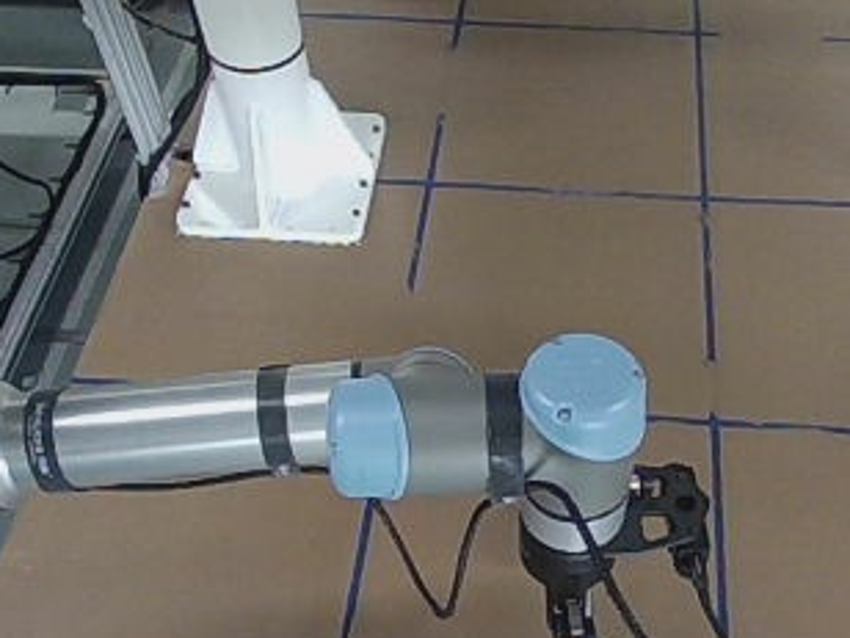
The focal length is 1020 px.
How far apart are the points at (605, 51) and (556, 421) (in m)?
1.263
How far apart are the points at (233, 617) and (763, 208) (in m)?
0.910
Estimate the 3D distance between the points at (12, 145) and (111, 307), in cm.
160.7
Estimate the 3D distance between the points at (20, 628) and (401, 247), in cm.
67.4
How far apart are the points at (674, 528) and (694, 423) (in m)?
0.526
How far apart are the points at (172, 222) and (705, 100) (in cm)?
82.7
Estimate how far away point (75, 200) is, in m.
2.525
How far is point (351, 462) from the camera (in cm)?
60.8
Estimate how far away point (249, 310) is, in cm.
134.2
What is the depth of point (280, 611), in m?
1.093
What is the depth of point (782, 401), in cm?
125.8
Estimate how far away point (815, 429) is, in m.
1.232
